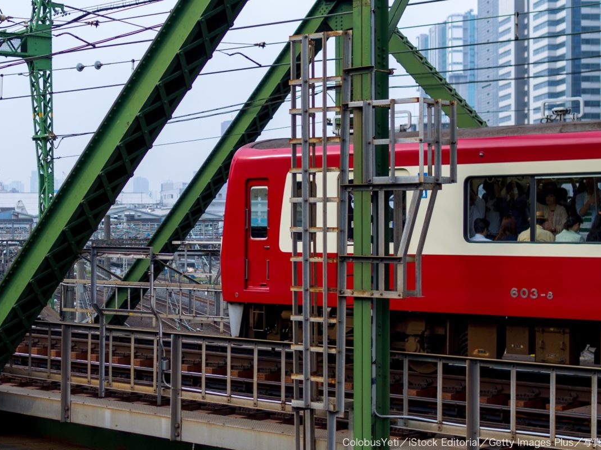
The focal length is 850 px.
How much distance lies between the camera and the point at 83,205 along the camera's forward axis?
446 inches

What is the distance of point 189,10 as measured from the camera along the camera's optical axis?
34.7 ft

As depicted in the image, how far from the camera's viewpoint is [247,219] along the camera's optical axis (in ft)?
41.6

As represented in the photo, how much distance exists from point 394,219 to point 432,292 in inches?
126

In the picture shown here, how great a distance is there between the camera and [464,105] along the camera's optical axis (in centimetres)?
1745

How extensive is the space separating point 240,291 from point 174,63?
370cm

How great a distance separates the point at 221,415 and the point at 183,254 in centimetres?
731

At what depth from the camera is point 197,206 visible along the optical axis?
56.6 feet

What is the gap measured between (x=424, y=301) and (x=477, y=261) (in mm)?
899

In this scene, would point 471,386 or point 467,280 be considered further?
point 467,280

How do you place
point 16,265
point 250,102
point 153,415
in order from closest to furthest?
point 153,415
point 16,265
point 250,102

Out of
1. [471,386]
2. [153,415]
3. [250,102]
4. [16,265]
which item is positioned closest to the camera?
[471,386]

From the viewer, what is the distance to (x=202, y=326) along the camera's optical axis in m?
21.7

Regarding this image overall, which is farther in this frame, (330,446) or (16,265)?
(16,265)

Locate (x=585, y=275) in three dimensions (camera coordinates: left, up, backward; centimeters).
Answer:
(-336, -60, -996)

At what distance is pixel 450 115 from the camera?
8.14 meters

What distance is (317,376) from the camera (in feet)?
26.7

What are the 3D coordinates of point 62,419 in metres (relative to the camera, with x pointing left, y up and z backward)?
(3.09, -2.53, -11.07)

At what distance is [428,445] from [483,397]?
1.70m

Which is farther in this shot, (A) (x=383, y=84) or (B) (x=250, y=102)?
(B) (x=250, y=102)

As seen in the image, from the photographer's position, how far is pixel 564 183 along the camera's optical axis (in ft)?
33.5

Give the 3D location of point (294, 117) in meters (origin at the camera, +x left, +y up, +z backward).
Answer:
(0.06, 1.05, -8.31)

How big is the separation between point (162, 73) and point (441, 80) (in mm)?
8654
